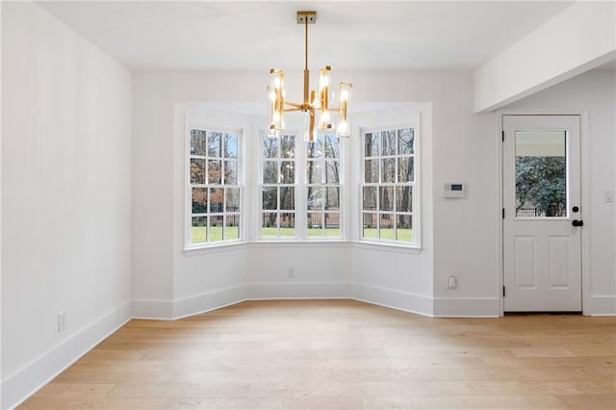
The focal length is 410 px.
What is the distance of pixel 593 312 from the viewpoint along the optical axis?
4457 mm

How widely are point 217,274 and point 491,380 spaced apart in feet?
9.96

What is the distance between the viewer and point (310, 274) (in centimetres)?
512

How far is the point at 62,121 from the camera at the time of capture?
3.10m

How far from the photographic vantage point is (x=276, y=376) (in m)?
2.92

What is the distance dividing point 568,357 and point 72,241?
408 cm

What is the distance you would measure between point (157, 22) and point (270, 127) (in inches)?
52.1

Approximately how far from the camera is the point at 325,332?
385 cm

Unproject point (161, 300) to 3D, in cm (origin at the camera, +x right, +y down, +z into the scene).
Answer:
(-156, 102, 432)

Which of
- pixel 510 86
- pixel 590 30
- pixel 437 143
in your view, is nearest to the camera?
pixel 590 30

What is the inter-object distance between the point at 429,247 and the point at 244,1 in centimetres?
306

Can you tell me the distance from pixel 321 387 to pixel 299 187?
9.30 feet

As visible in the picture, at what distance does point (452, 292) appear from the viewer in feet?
14.5

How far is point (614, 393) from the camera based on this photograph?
2.70 m

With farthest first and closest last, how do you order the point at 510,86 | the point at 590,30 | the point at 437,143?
1. the point at 437,143
2. the point at 510,86
3. the point at 590,30

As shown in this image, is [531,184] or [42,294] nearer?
[42,294]

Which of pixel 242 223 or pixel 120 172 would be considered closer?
pixel 120 172

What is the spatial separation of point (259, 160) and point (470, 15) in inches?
114

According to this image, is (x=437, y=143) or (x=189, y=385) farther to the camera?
(x=437, y=143)

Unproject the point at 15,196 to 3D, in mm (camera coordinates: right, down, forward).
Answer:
(-1854, -52, 2588)

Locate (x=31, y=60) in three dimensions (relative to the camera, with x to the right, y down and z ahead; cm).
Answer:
(-186, -97, 274)

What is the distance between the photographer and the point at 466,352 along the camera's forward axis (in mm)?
3373

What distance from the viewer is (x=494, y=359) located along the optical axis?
10.6ft
